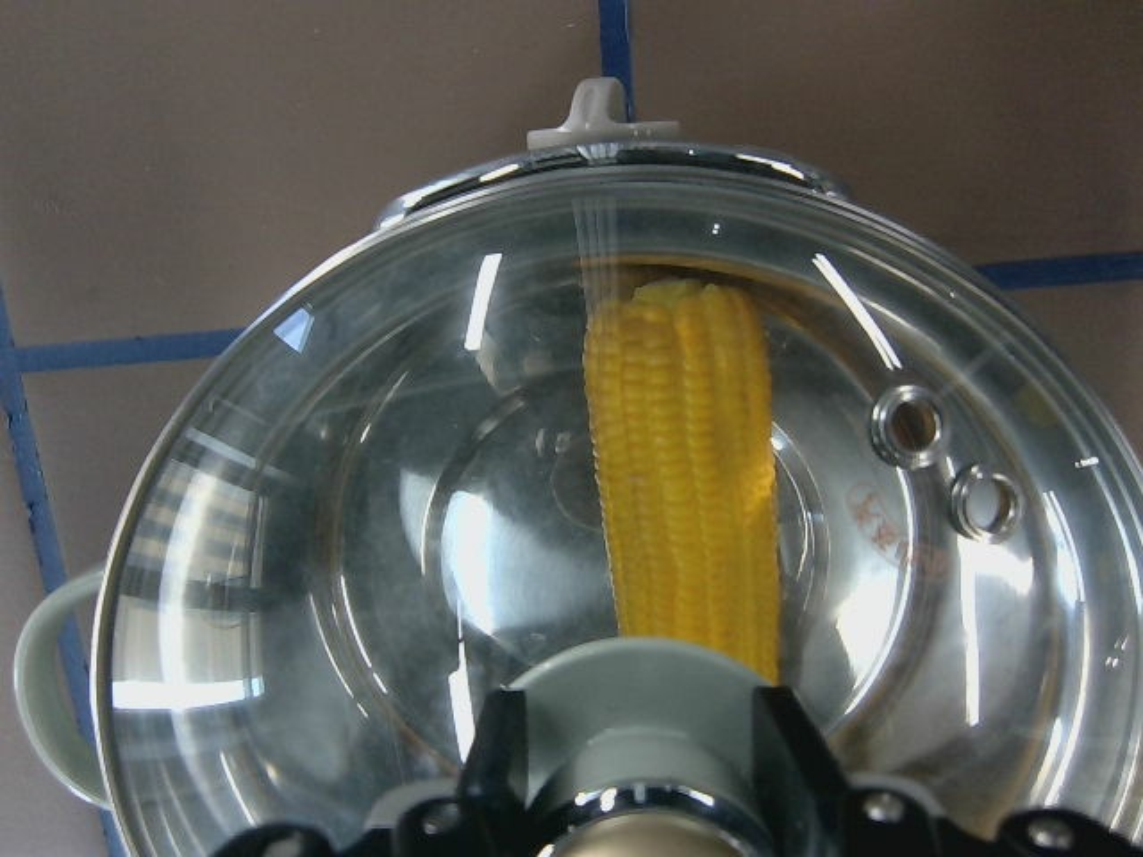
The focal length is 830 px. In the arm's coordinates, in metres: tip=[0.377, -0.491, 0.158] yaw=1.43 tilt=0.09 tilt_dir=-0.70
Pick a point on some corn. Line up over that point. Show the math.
Corn: pixel (675, 366)
Spot straight below the gripper: (638, 733)
Offset right in the image: about 0.012 m
Offset up in the image: about 0.064 m
Image right, in the arm's axes = (cos(yaw), sin(yaw)) = (cos(1.43), sin(1.43)) = (0.140, 0.990)
Image up, in the arm's axes = (-sin(yaw), cos(yaw)) = (-0.990, 0.140)
Move = offset right * image right + offset up * image up = 0.012 * (0.140, 0.990) + 0.064 * (-0.990, 0.140) = (-0.062, 0.021) m
Target = tip + move = (0.377, -0.491) + (-0.062, 0.021) = (0.315, -0.470) m
Distance to move = sqrt((-0.062)^2 + 0.021^2) = 0.065 m
Lined up before the move (within 0.02 m)? 0.065 >= 0.02, so no
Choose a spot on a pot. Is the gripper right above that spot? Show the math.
Pot: pixel (359, 536)
Spot straight below the gripper: (638, 733)
Offset right in the image: about -0.085 m
Offset up in the image: about 0.008 m
Image right, in the arm's axes = (cos(yaw), sin(yaw)) = (cos(1.43), sin(1.43)) = (0.140, 0.990)
Image up, in the arm's axes = (-sin(yaw), cos(yaw)) = (-0.990, 0.140)
Move = offset right * image right + offset up * image up = -0.085 * (0.140, 0.990) + 0.008 * (-0.990, 0.140) = (-0.020, -0.083) m
Target = tip + move = (0.377, -0.491) + (-0.020, -0.083) = (0.357, -0.574) m
Distance to move = sqrt((-0.020)^2 + (-0.083)^2) = 0.085 m
Lined up (within 0.02 m)? 0.085 >= 0.02, so no
